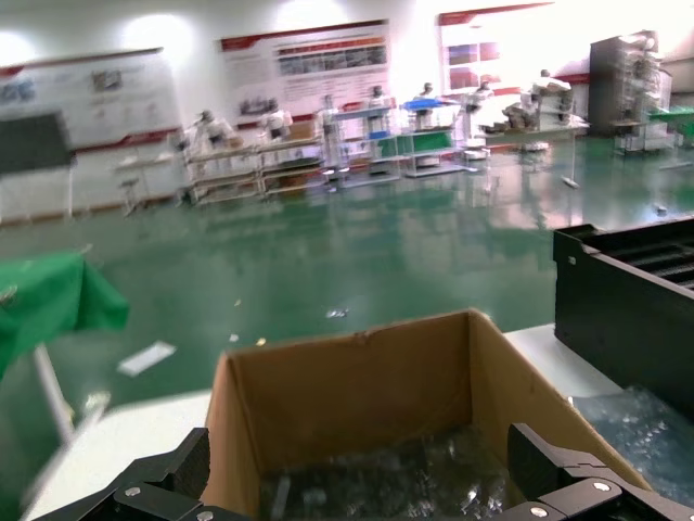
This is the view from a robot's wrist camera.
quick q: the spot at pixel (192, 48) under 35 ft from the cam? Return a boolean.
True
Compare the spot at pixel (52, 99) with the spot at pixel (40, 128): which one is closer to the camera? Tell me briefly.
It's the spot at pixel (40, 128).
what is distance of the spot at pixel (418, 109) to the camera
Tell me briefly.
That's 19.1 ft.
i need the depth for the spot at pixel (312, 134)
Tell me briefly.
20.2 ft.
